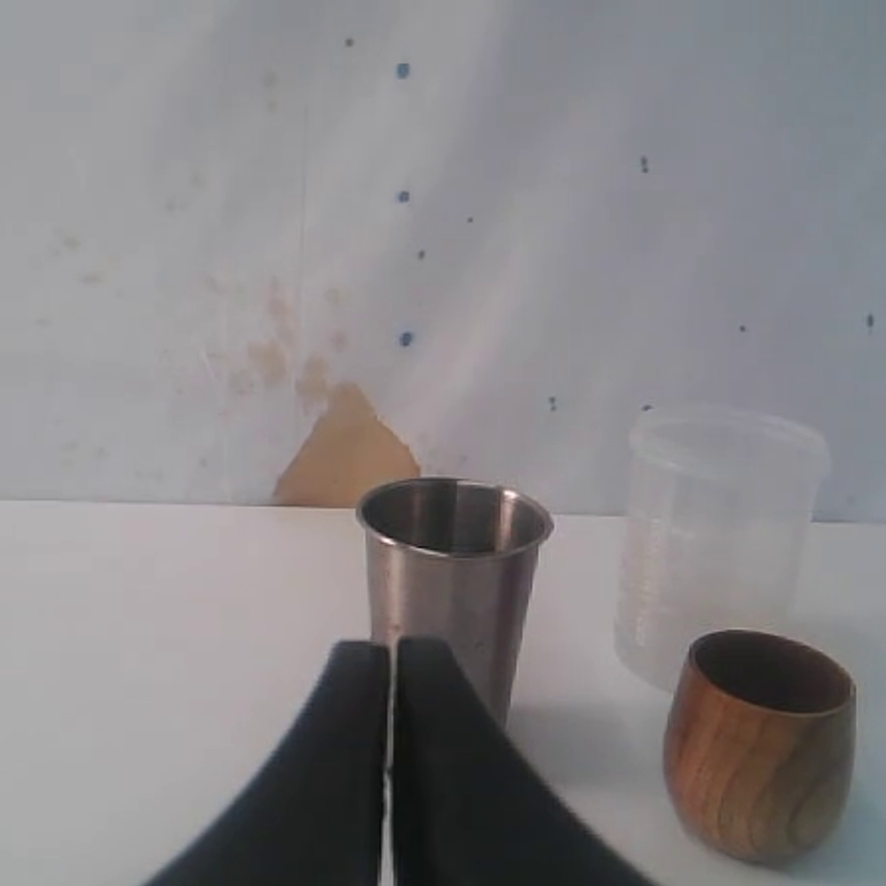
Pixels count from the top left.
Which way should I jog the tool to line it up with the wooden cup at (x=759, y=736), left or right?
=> right
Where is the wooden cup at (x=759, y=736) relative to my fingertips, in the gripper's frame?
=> Right: 14.8cm, down: 17.2cm and forward: 21.6cm.
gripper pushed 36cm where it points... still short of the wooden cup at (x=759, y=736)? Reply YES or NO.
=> NO.
